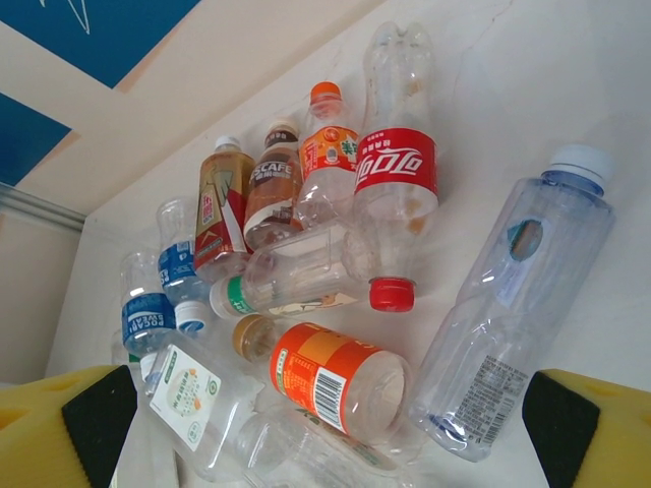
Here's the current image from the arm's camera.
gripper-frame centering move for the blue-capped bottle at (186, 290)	15cm to the left, 16cm down
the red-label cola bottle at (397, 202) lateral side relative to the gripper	Right
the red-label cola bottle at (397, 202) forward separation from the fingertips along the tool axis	19cm
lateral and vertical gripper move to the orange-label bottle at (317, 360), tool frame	1cm to the left, 11cm down
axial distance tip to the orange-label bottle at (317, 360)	13cm
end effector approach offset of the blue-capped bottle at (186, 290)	28cm
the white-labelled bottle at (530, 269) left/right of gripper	Right
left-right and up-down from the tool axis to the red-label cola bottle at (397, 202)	5cm to the right, 3cm down
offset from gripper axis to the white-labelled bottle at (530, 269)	11cm to the right, 4cm down
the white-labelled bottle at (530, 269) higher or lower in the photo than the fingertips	Higher
